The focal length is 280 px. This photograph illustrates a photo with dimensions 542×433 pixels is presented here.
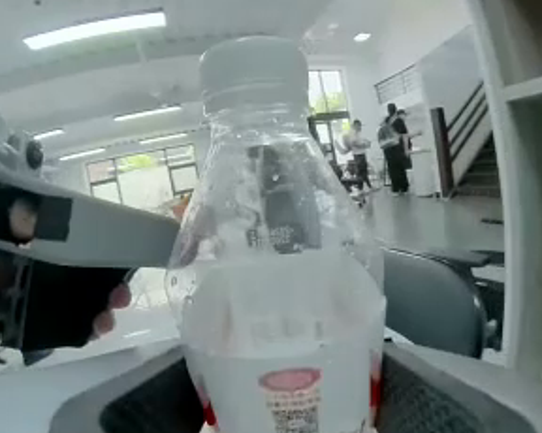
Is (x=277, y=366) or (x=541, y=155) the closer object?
(x=277, y=366)

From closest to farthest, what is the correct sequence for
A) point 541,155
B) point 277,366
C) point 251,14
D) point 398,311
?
point 277,366, point 541,155, point 398,311, point 251,14

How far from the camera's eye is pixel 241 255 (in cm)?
7.7

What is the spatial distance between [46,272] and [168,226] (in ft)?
0.243

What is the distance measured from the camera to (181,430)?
8.6 cm

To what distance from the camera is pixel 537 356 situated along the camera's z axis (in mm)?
252

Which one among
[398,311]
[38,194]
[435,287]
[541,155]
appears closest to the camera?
[38,194]

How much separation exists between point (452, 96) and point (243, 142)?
4900 millimetres

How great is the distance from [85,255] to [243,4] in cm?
334.6

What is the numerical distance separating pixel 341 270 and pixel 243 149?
0.045 metres

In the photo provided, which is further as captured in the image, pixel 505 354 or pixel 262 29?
pixel 262 29

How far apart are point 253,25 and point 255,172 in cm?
378.2

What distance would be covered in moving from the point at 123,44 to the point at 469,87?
202.05 inches

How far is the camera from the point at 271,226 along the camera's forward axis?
0.078 m

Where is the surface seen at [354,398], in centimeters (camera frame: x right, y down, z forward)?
(2.6, 5.8, 8.0)

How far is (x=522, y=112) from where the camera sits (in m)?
0.194

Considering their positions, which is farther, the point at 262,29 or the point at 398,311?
the point at 262,29

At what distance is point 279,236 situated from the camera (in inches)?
3.04

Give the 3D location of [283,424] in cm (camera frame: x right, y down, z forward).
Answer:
(0.3, 6.4, 7.8)

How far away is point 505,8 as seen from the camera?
0.189 meters

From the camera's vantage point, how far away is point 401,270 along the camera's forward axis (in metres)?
0.612

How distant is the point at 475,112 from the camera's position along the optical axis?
371.5 centimetres

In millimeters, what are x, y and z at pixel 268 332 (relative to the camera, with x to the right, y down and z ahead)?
(-1, 32, 75)
